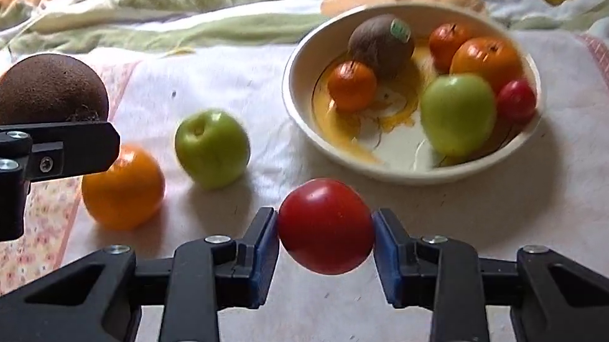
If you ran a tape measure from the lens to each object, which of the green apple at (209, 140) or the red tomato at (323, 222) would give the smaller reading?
The red tomato.
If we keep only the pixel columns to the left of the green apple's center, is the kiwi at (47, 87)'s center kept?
Yes.
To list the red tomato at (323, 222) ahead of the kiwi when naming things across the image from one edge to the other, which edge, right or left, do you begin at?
Right.
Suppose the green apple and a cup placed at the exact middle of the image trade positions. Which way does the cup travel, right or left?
Left.
